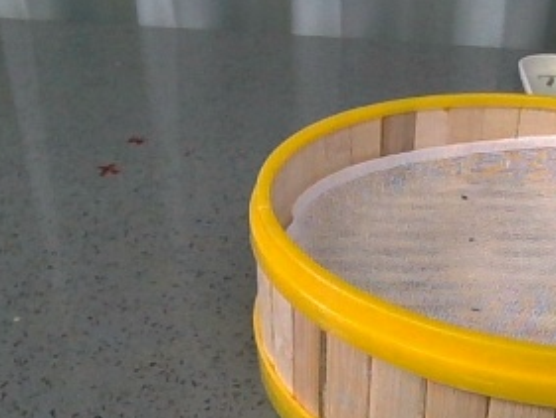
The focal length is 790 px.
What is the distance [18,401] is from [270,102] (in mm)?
350

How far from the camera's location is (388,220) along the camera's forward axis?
336 millimetres

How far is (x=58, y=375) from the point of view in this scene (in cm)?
29.6

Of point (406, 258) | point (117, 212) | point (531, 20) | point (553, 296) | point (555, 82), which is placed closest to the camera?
point (553, 296)

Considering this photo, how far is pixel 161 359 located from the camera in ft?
0.991

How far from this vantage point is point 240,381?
0.287 meters

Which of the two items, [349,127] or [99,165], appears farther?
[99,165]

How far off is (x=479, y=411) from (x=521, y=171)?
198 mm

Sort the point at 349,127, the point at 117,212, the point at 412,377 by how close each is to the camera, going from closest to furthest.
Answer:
the point at 412,377
the point at 349,127
the point at 117,212

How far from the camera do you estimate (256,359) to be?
30.0 centimetres

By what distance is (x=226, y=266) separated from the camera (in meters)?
0.367

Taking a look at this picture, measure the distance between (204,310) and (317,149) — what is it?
0.266 feet

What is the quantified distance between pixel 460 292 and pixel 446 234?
0.157ft

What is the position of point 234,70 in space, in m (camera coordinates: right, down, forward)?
(-0.033, -0.110, 0.668)

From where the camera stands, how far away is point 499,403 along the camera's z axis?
7.62 inches

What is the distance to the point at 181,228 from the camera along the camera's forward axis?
401 millimetres

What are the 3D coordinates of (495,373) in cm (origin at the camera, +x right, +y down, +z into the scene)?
(5.4, 4.1, 19.0)

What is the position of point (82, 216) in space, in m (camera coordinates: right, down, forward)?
(-0.096, 0.005, 0.415)

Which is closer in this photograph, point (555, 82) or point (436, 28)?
point (555, 82)

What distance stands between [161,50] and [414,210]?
422 millimetres

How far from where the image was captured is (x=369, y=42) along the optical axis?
752mm

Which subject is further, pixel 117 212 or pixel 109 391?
pixel 117 212

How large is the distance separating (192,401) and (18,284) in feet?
0.385
